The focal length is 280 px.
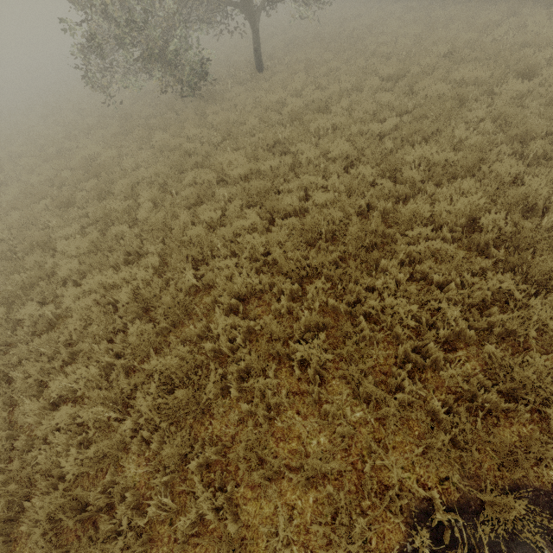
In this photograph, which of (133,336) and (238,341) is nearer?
(238,341)

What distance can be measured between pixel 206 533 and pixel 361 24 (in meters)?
24.7

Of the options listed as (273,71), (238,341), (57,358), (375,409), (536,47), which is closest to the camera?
(375,409)

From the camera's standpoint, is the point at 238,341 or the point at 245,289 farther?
the point at 245,289

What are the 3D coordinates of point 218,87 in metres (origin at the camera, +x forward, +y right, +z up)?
(14.73, -3.11, 10.06)

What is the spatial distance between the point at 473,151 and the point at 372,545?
7.09m

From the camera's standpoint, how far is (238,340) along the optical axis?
4457 mm

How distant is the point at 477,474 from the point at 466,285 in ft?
8.17

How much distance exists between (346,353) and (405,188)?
429cm

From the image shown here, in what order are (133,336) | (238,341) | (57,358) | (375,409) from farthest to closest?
(57,358) → (133,336) → (238,341) → (375,409)

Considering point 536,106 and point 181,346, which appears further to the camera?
point 536,106

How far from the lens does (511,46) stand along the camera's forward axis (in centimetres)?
1018

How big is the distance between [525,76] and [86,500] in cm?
1415

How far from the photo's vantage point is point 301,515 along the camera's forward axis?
3.10 m

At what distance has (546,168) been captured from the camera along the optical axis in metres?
5.67

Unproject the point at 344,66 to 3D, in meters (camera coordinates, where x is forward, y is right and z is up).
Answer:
(12.62, 3.10, 9.61)

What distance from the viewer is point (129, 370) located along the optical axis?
4.86 m

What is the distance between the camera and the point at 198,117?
11453 millimetres

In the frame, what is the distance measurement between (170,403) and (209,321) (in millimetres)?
1722

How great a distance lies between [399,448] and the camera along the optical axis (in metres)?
3.31

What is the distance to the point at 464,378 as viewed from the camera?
3.30 meters

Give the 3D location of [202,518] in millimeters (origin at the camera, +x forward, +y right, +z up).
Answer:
(3275, -875, -2871)

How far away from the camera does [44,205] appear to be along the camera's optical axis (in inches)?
375
